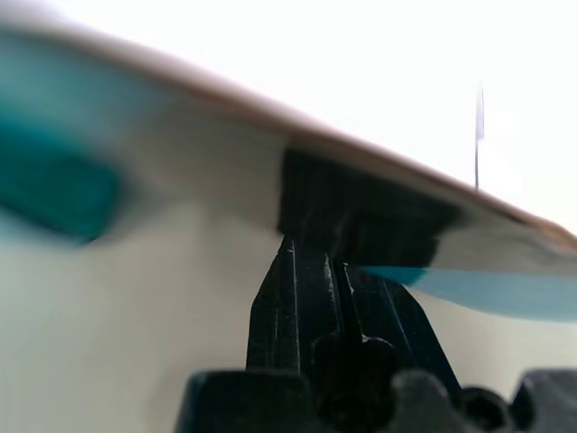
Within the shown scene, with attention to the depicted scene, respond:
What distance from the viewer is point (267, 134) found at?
0.070m

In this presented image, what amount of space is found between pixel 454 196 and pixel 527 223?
0.049 feet

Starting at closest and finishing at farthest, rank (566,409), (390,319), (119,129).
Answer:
(566,409)
(390,319)
(119,129)

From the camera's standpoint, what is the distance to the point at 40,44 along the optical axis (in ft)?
0.221

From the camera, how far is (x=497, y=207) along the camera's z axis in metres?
0.072

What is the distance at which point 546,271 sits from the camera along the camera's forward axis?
93 millimetres

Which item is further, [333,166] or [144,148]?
[144,148]

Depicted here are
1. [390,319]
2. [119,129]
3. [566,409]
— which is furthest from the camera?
[119,129]

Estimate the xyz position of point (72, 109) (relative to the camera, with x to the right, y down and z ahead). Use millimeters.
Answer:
(-51, -25, 94)

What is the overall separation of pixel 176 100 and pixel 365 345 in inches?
2.07

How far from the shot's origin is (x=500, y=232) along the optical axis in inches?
3.06

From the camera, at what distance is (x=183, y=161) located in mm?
96

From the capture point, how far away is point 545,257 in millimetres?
84

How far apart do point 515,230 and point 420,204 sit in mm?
19

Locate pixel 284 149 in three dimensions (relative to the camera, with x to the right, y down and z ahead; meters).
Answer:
(-0.001, -0.012, 0.073)

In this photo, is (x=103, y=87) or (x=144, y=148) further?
(x=144, y=148)

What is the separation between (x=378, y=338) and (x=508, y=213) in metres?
0.035

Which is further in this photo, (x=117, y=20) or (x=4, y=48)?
(x=117, y=20)

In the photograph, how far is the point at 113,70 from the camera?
6.9cm

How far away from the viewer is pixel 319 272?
74mm

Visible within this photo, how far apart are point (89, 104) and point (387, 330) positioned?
0.078 metres

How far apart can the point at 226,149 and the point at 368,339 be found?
0.151 ft

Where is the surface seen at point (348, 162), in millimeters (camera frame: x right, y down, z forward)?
(11, -10, 71)
